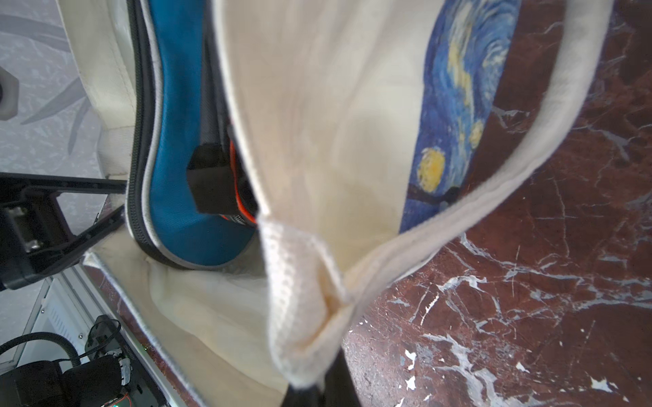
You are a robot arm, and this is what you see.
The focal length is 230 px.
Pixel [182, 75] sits 0.14 meters from the camera.
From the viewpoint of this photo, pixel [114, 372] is 0.36 meters away.
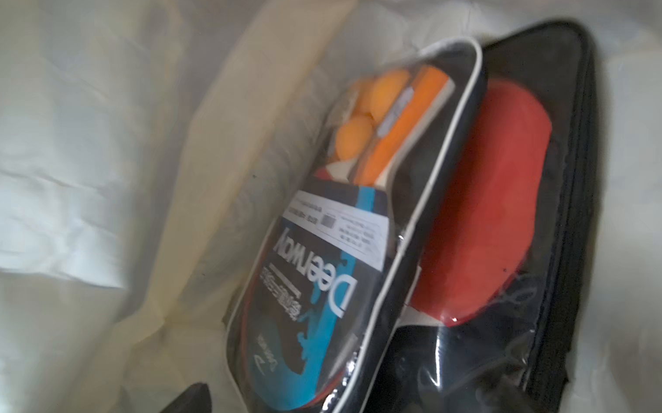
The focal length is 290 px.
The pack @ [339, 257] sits 0.18 meters from the camera.
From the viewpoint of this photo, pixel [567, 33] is 0.15 meters away.
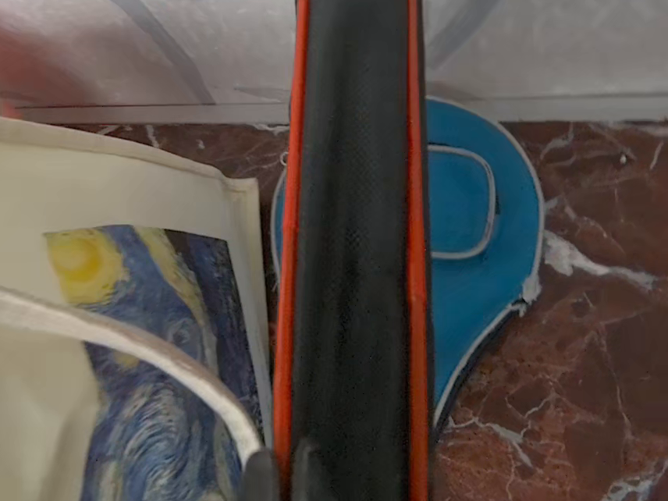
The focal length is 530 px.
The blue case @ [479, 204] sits 0.37 meters from the camera.
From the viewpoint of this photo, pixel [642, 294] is 0.37 meters away.
